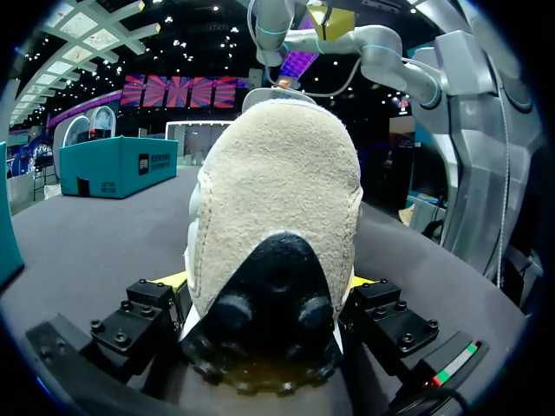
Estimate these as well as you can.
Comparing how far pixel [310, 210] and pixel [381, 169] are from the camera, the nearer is pixel [310, 210].
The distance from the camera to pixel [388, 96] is 341.4 cm.
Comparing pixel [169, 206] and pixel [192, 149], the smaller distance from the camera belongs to pixel [169, 206].
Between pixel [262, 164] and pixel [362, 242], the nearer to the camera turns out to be pixel [262, 164].
